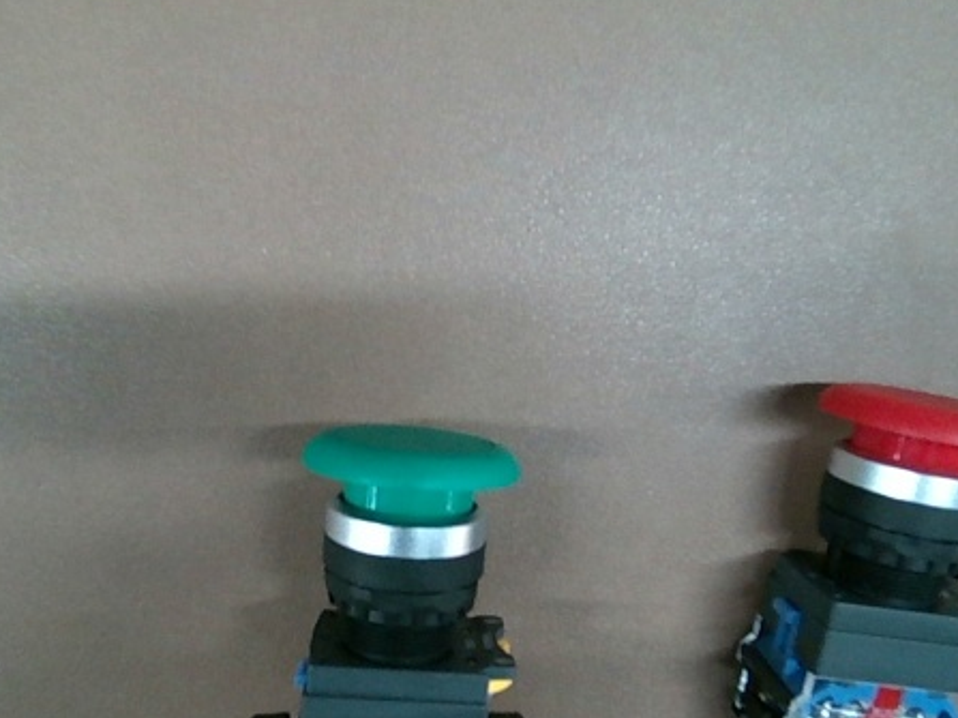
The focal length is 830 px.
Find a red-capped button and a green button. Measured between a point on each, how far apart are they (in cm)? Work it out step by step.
Red-capped button: pixel (896, 581), depth ≈ 15.3 cm
Green button: pixel (403, 476), depth ≈ 13.9 cm
Gap in the image plane ≈ 9.3 cm
Depth gap = 15.3 − 13.9 = 1.4 cm
Total distance = √(gap in the image plane² + depth gap²) = √(9.3² + 1.4²) = 9.4 cm
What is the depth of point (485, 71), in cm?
15.8
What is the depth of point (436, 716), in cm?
14.3
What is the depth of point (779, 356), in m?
0.169
